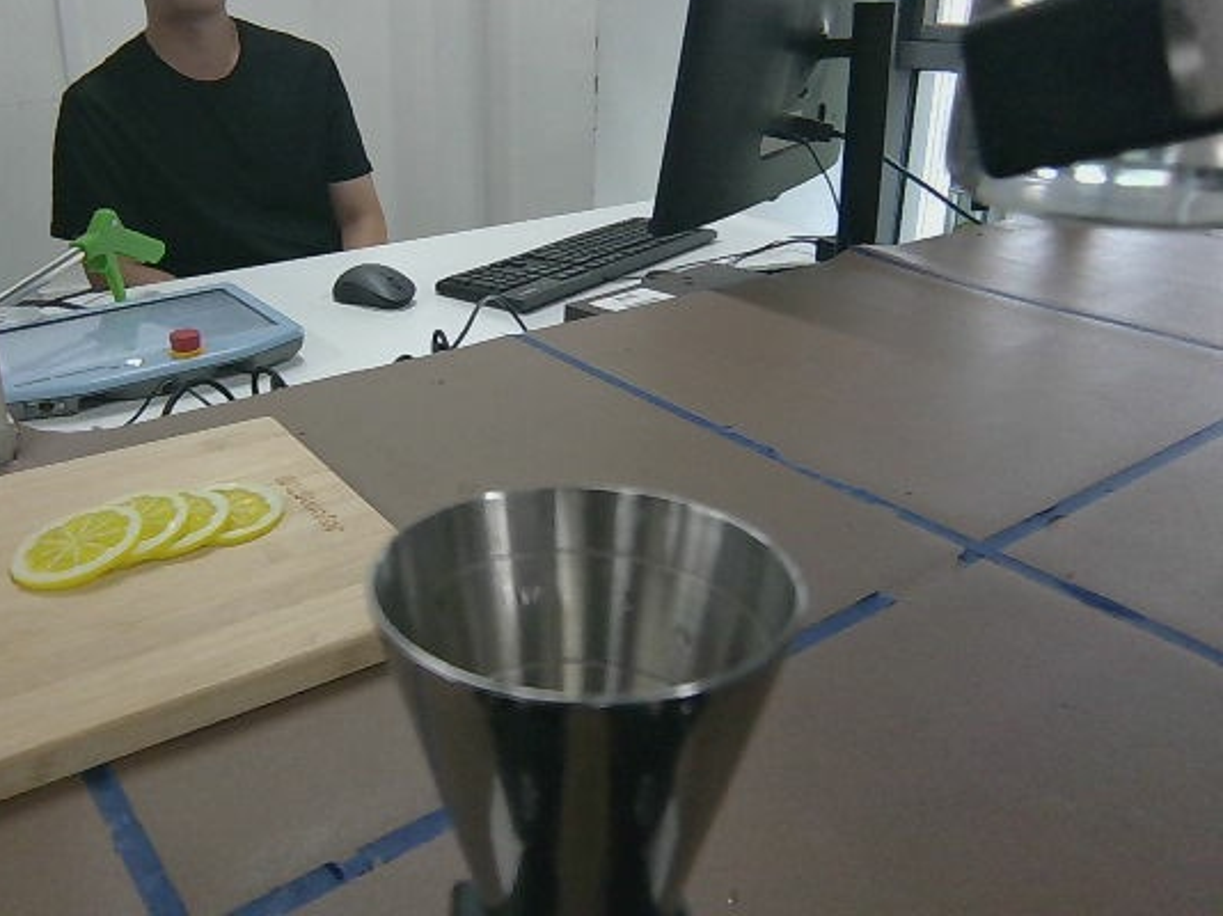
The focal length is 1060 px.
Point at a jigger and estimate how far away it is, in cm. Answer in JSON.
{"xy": [585, 640], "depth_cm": 14.3}
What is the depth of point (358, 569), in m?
0.477
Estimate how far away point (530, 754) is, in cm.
10.2
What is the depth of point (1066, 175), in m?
0.128
